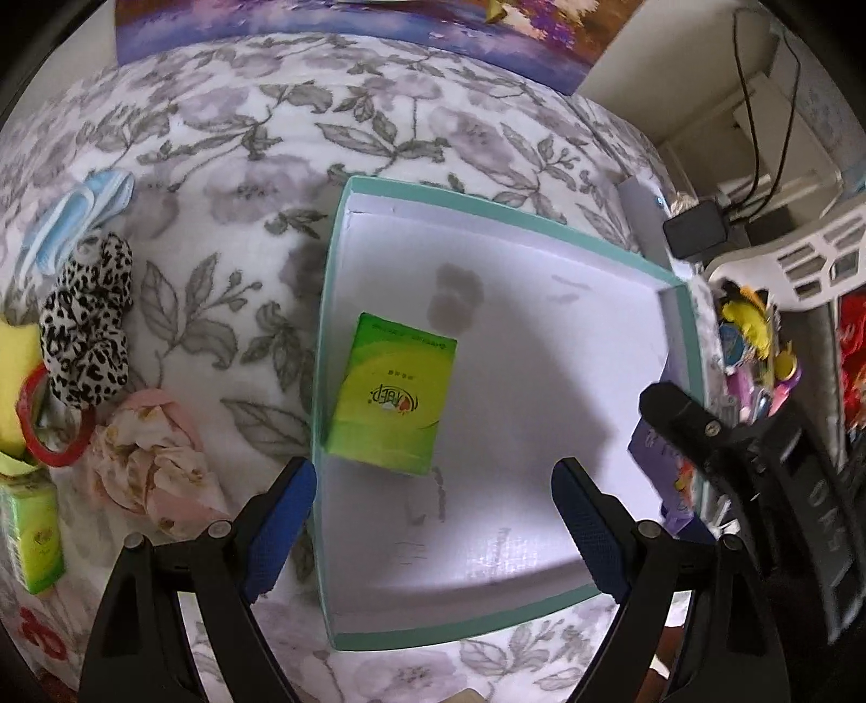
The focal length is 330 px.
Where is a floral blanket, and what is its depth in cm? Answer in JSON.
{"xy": [242, 140], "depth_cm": 15.8}
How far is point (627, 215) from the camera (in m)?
0.268
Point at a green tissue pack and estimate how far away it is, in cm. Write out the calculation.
Pixel: (398, 372)
Endpoints: (375, 465), (411, 327)
Apparent size = √((411 - 375)² + (465 - 327)²) = 143 px
Actual size ≈ 6.2 cm
Distance = focal length · actual size / apparent size = 330 · 6.2 / 143 = 14.3 cm
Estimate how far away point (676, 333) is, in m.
0.244
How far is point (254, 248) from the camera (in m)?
0.155
